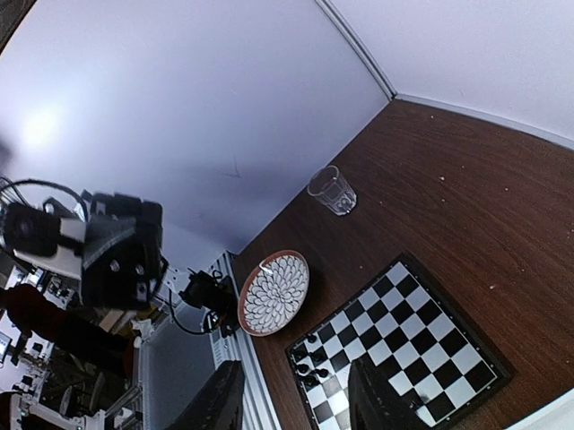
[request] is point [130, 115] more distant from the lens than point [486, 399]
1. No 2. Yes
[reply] 2
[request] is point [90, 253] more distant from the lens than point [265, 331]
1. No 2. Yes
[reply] 1
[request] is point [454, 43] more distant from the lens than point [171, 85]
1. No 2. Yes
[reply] 1
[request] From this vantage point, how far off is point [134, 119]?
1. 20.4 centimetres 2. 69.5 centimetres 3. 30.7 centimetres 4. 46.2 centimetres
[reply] 2
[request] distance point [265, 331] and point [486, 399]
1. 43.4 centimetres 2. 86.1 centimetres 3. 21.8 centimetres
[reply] 1
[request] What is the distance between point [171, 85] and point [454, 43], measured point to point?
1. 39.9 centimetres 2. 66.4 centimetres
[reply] 2
